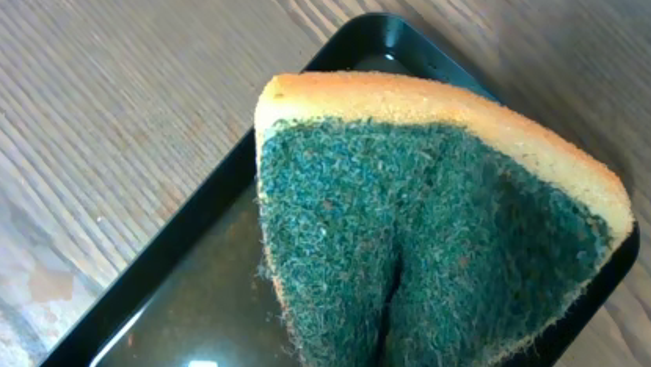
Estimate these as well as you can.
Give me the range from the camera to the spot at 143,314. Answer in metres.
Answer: 0.295
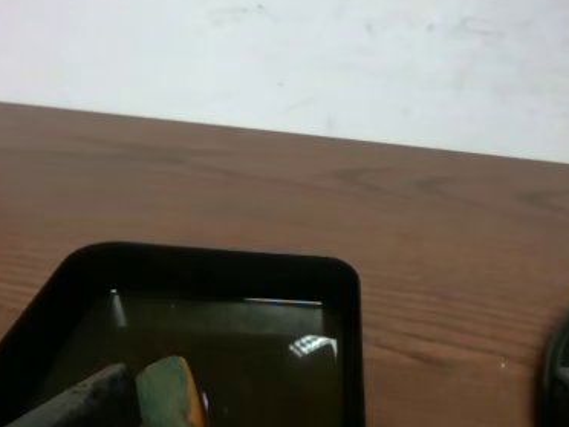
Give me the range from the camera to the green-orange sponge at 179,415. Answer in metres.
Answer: 0.243
